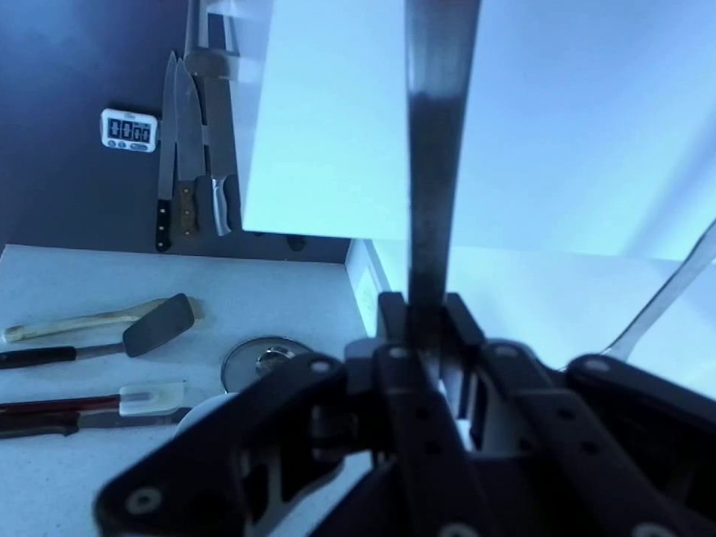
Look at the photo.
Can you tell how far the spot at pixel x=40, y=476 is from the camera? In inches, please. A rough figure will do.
About 25 in
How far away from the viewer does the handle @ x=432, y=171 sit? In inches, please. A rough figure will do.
About 5 in
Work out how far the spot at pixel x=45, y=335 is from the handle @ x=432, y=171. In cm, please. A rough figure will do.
About 86 cm
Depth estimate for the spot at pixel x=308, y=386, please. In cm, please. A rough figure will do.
About 11 cm
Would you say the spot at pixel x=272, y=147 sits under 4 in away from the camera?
No
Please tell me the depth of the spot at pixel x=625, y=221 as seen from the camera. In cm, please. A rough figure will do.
About 34 cm
